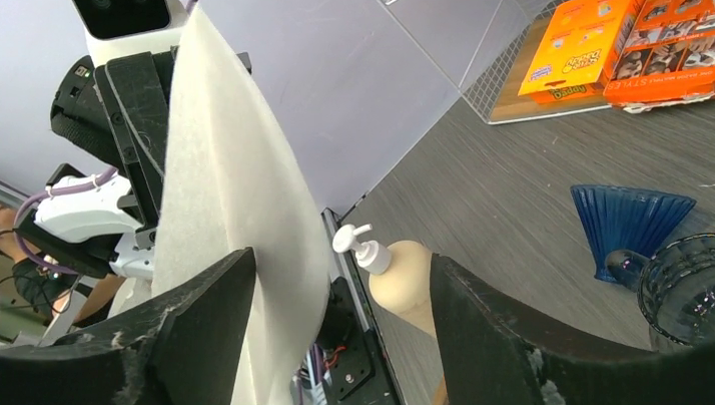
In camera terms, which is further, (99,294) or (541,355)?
(99,294)

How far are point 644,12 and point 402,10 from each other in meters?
0.351

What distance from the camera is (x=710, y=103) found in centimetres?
42.2

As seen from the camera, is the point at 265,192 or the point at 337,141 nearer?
the point at 265,192

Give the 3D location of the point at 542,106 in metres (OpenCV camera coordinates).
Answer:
(0.243, -0.125, 0.574)

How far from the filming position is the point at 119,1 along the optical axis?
212mm

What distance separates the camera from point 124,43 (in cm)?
22.6

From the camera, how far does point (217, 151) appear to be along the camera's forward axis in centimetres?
13.9

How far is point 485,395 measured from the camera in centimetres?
9.0

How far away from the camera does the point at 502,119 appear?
628 mm

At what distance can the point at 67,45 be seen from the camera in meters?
0.630

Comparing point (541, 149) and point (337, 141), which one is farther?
point (337, 141)

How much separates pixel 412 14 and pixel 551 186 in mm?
389

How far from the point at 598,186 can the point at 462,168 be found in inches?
11.38

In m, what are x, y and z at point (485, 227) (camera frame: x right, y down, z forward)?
(0.162, 0.031, 0.551)

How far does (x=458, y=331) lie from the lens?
4.36 inches

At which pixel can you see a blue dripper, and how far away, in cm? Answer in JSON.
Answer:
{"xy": [629, 219], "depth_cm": 36.0}

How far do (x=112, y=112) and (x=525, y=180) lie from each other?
0.468m
